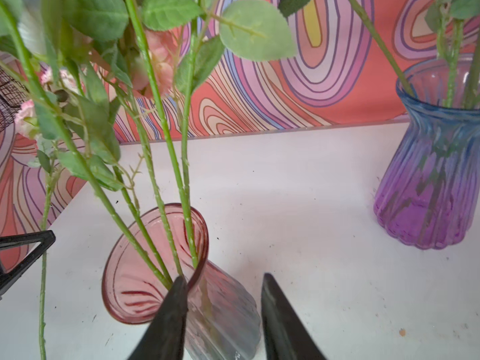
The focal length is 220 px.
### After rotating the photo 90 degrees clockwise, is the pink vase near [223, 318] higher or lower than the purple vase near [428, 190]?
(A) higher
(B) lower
A

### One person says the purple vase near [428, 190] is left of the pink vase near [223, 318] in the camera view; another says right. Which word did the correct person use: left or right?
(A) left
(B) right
B

